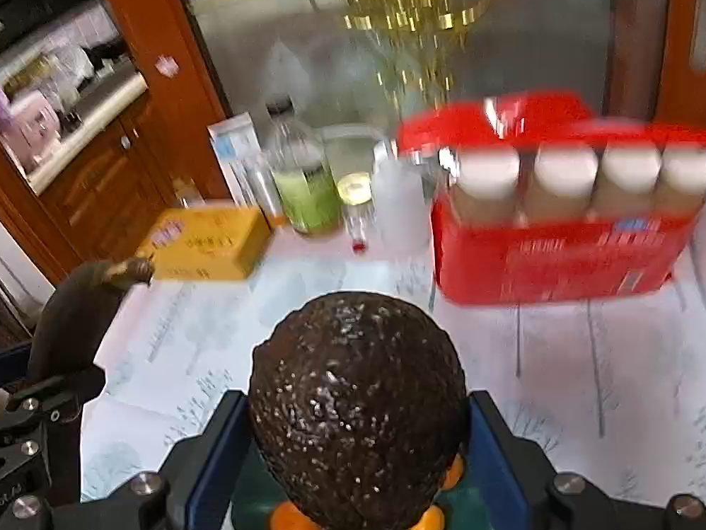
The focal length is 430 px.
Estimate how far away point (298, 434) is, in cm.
9.9
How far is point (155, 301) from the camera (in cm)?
57.7
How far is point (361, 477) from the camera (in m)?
0.10
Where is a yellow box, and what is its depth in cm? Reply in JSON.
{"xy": [206, 243], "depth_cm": 56.0}
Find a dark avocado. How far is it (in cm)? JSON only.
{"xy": [356, 390], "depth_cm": 9.9}
